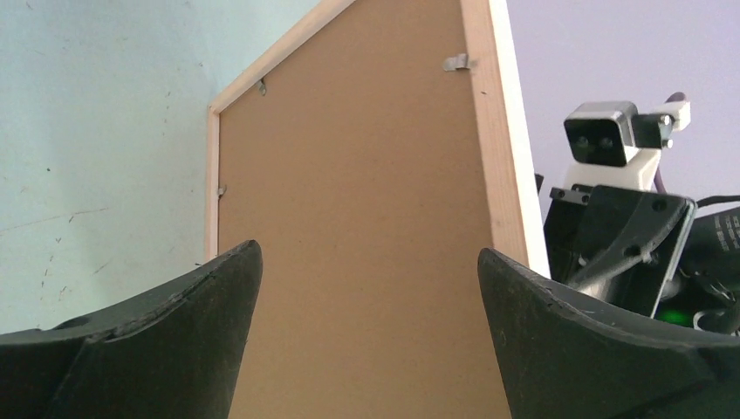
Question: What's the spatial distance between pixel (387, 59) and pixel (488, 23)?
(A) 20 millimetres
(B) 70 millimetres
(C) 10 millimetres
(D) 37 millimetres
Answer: B

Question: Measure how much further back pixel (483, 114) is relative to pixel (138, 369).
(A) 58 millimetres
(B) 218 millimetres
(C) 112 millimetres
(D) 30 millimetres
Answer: C

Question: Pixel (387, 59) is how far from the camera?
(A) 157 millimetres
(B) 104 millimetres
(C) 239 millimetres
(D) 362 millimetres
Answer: C

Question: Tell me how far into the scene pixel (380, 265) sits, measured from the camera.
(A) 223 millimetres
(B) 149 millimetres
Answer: A

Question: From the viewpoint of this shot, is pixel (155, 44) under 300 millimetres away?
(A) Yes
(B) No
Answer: B

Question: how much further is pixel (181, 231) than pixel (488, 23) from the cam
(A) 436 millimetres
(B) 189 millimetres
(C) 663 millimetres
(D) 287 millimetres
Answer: B

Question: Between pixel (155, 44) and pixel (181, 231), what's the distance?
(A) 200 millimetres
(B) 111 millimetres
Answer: A

